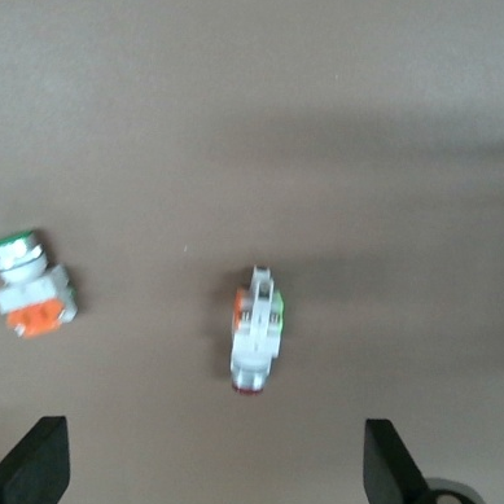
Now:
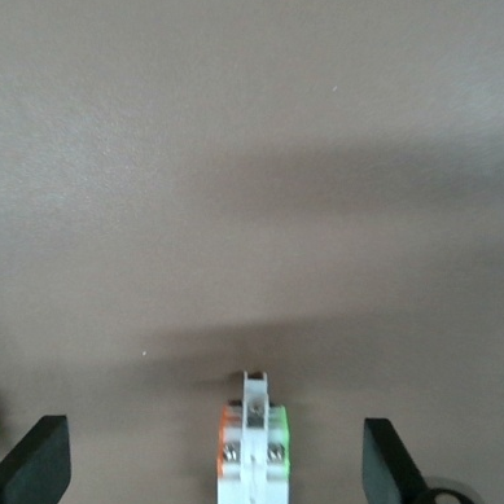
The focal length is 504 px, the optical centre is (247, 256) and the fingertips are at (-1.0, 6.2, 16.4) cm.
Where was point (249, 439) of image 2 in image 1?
[259, 306]
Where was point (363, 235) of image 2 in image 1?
[344, 180]
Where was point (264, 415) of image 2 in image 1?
[270, 293]
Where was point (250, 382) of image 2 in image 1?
[258, 272]
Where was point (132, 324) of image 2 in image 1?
[178, 228]
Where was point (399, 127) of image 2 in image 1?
[378, 102]
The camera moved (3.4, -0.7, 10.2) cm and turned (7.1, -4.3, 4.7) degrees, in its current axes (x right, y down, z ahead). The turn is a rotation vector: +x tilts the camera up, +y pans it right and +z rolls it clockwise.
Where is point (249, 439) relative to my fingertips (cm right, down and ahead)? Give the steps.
Match in image 1: (259, 306)
Lens distortion: small
With the camera's turn undone = (259, 306) rotated by (-7.1, 4.3, -4.7) degrees = (304, 368)
Shift in y = 368 - 439 = -71 px
Pixels from centre = 368 - 256 = 112 px
Depth = (focal length * move down - pixels from centre * move ahead) / shift = (504 * (-0.7) - 112 * 10.2) / (-71) = (-352.8 - 1142.4) / (-71) = -1495.2 / (-71) = 21.1 cm
Right of the camera = (x - centre x) * depth / focal length = (249 - 247) * 21.1 / 504 = 0.1 cm
Down from the camera = (y - centre y) * depth / focal length = (439 - 256) * 21.1 / 504 = 7.7 cm
From the fingertips = (right, down, depth) - fingertips = (0.1, 7.7, 21.1) - (-1.0, 6.2, 16.4) = (1.1, 1.5, 4.7) cm
Between the fingers? no
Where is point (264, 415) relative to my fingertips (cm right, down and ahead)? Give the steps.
Match in image 1: (270, 293)
Lens distortion: small
With the camera's turn undone = (270, 293) rotated by (-7.1, 4.3, -4.7) degrees = (314, 353)
Shift in y = 353 - 415 = -62 px
Pixels from centre = 353 - 256 = 97 px
Depth = (focal length * move down - pixels from centre * move ahead) / shift = (504 * (-0.7) - 97 * 10.2) / (-62) = (-352.8 - 989.4) / (-62) = -1342.2 / (-62) = 21.6 cm
Right of the camera = (x - centre x) * depth / focal length = (264 - 247) * 21.6 / 504 = 0.7 cm
Down from the camera = (y - centre y) * depth / focal length = (415 - 256) * 21.6 / 504 = 6.8 cm
From the fingertips = (right, down, depth) - fingertips = (0.7, 6.8, 21.6) - (-1.0, 6.2, 16.4) = (1.7, 0.6, 5.2) cm
Between the fingers? no
